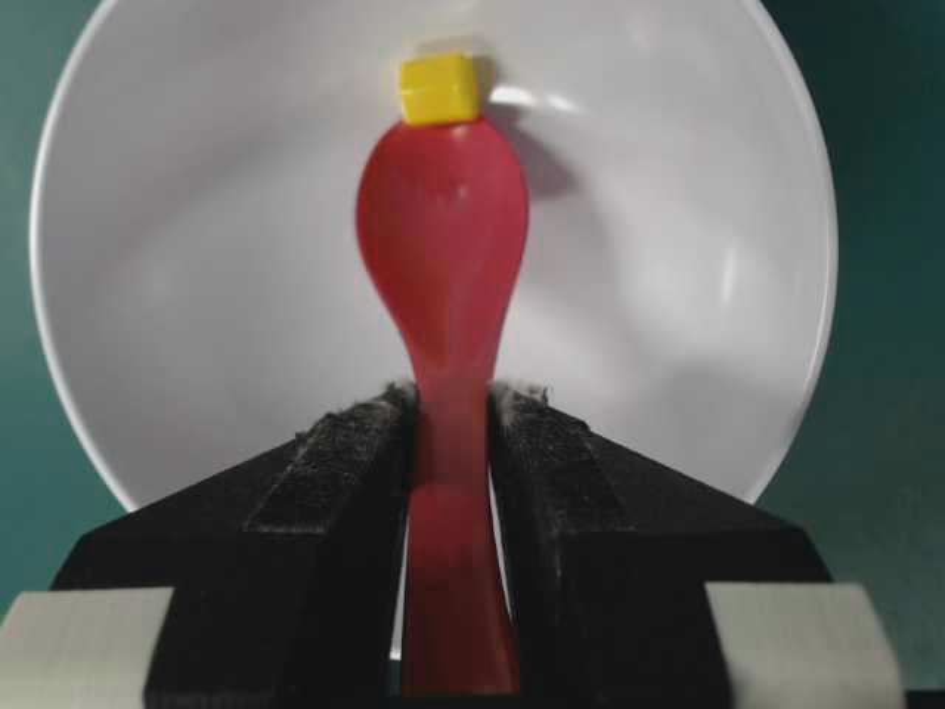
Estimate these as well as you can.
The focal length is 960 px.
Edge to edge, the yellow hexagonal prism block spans 0.015m.
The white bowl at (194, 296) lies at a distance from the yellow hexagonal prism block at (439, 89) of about 0.071m.
